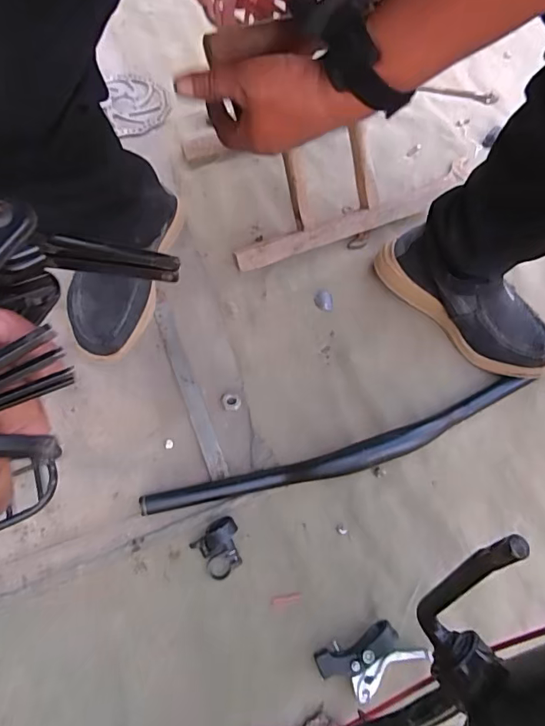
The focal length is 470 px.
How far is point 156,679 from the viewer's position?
1.484 ft

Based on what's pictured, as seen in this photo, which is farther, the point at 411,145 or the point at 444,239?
the point at 411,145

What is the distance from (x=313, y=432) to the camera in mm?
559

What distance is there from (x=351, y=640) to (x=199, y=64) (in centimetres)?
99.8

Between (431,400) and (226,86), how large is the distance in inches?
16.06

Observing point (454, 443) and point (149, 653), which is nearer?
point (149, 653)

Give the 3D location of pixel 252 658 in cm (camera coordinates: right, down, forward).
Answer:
(-1.9, 29.2, 46.0)

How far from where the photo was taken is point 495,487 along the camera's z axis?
545mm

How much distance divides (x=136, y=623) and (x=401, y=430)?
0.349 m

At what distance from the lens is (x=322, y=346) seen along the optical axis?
0.614 metres

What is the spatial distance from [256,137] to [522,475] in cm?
47.6

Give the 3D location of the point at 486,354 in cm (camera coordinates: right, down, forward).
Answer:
(27.0, -1.1, 58.6)

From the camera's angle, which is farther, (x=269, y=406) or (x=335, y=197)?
(x=335, y=197)

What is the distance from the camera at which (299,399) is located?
58.0cm

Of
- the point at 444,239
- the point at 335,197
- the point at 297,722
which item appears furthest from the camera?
the point at 335,197

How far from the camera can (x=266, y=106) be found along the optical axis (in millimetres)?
355

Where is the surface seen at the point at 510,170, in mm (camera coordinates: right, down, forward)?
(218, -177, 427)

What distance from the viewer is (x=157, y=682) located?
0.451 metres

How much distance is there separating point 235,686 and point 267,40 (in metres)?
0.586

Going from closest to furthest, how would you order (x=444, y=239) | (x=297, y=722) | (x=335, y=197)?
1. (x=297, y=722)
2. (x=444, y=239)
3. (x=335, y=197)

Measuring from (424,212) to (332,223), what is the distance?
0.144m

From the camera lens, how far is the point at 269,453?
21.55 inches

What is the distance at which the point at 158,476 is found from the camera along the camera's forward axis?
534 millimetres
